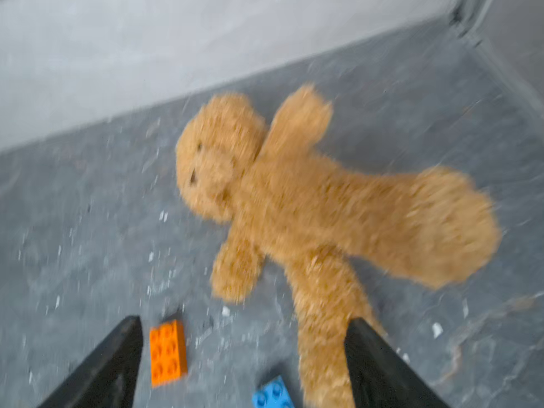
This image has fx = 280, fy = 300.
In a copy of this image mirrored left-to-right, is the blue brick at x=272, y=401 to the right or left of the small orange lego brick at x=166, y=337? left
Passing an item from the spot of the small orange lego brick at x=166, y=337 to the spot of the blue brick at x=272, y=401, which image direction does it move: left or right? right
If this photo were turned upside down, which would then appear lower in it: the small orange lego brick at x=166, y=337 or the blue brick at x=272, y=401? the small orange lego brick
